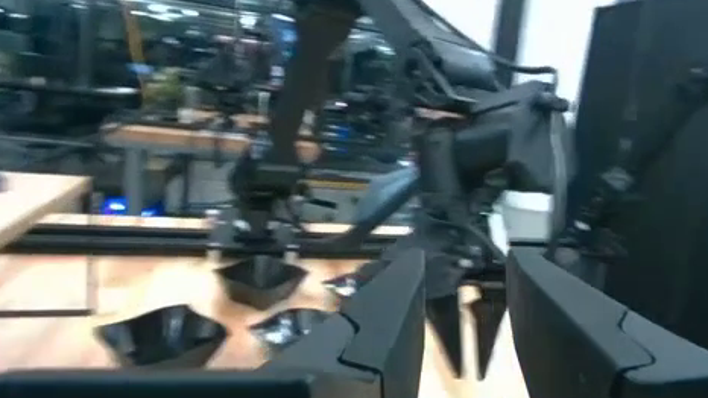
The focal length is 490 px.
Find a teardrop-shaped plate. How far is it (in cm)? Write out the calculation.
Location: (280, 330)
Edge pixels: (259, 341), (323, 310)
Span in pixels = √((323 − 259)² + (341 − 310)²) = 71 px
Real span ≈ 7.6 cm
Depth = focal length × real span ÷ span in pixels = 490 × 7.6 ÷ 71 = 52.5 cm
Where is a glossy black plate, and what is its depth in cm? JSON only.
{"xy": [169, 337], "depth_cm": 47.1}
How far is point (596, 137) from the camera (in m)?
2.86
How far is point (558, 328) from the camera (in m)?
0.08
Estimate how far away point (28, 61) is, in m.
3.54
